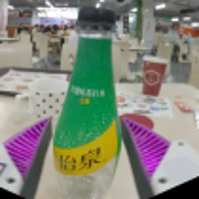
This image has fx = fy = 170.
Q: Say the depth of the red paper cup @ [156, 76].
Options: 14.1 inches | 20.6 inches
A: 20.6 inches
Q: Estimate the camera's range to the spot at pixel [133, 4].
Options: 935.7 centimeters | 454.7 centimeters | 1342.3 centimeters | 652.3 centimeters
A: 652.3 centimeters
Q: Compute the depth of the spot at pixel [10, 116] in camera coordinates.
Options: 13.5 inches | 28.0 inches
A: 13.5 inches
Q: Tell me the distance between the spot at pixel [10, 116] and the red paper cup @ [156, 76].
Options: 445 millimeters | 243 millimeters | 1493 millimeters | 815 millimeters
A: 445 millimeters
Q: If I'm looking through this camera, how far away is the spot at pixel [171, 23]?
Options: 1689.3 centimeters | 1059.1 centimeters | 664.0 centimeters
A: 664.0 centimeters
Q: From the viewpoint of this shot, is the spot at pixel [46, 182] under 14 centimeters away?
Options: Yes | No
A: No
